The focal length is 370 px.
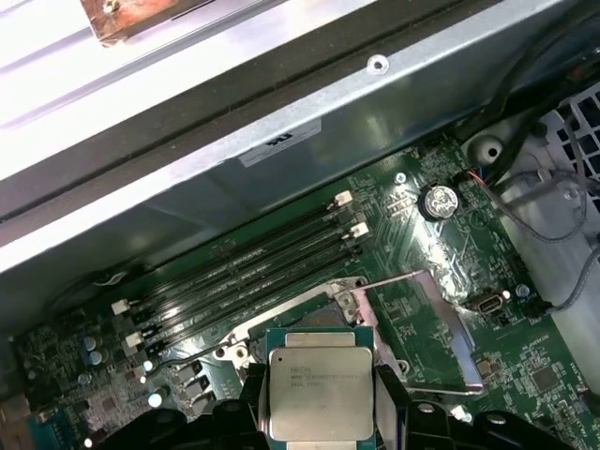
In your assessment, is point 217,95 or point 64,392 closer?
point 217,95

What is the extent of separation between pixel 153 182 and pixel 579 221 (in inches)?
10.50

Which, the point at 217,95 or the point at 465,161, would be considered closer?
the point at 217,95

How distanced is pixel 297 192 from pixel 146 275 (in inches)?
4.19

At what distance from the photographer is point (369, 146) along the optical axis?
19.7 cm

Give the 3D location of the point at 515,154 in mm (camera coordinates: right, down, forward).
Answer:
(143, -50, 245)

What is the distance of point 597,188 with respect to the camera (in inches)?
8.78

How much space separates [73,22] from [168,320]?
0.223 metres

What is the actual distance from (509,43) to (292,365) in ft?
0.479

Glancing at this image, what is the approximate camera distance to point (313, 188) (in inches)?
8.97

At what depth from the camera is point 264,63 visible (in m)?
0.082

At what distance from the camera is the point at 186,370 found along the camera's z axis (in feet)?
0.710

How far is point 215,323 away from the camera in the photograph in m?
0.225

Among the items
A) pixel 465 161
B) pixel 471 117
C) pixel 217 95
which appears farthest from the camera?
pixel 465 161

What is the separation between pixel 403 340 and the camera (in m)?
0.223

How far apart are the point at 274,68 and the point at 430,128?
17.2 cm

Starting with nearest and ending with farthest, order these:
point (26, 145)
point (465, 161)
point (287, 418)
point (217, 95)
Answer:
point (217, 95)
point (287, 418)
point (465, 161)
point (26, 145)

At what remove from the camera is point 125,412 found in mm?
221

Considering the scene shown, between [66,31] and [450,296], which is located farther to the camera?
[66,31]

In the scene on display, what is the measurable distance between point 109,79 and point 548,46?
0.263 metres

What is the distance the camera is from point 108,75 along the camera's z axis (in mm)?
260

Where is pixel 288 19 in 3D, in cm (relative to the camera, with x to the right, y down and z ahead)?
(-0.9, -15.0, 26.3)

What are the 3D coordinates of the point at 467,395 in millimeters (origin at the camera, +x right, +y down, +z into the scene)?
(99, 98, 217)
